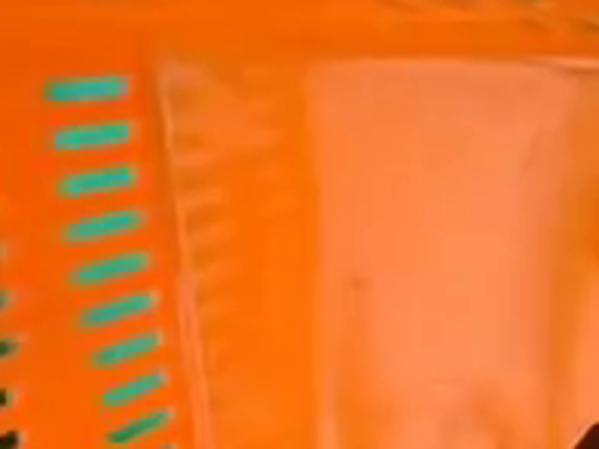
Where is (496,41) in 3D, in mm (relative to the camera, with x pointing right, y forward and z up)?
(30, 150, 28)

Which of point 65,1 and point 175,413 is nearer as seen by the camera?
point 65,1

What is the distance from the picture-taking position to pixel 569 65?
153mm

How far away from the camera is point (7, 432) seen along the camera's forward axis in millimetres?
159

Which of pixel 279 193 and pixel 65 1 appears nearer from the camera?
pixel 65 1

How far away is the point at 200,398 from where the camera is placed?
7.21 inches

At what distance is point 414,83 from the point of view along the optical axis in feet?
0.556

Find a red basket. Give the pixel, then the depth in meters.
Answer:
(203, 285), 0.183 meters

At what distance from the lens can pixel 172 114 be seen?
17.9cm

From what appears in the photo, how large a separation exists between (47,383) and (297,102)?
0.202 ft

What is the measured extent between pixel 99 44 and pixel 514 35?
0.063m

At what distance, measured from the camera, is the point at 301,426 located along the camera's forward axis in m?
0.192

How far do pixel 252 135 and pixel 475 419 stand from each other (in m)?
0.063

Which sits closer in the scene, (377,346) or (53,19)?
(53,19)

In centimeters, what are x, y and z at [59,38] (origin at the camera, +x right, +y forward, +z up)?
(-3.2, 15.7, 2.6)

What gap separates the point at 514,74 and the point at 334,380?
0.222 feet

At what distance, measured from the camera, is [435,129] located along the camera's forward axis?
16.9cm

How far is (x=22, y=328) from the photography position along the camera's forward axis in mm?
161
